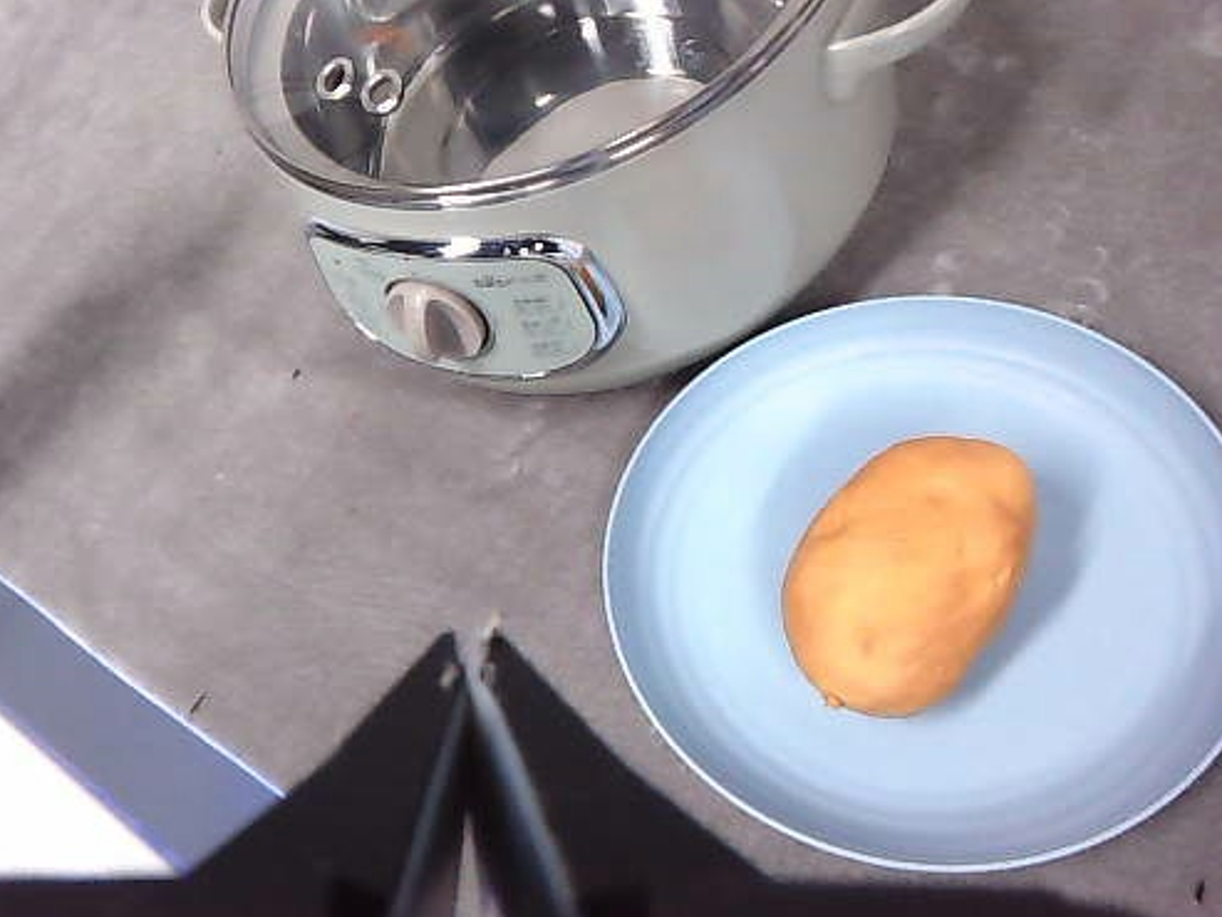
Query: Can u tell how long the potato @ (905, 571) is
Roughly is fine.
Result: 9 cm
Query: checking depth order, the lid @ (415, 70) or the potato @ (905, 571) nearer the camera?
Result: the potato
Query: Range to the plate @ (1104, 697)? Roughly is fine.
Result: 34 cm
